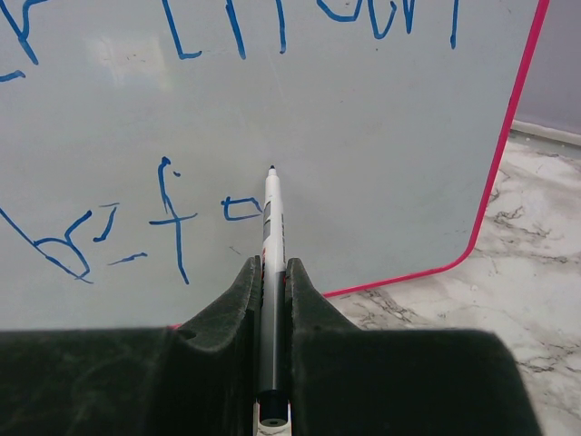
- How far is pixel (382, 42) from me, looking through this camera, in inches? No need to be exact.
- 7 inches.
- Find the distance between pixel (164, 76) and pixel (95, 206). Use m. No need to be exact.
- 0.09 meters.
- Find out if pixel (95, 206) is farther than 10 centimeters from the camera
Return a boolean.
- True
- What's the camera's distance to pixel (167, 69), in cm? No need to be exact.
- 16 centimeters.
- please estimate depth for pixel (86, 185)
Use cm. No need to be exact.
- 19 centimeters.
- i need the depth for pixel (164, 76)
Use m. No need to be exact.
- 0.16 meters.
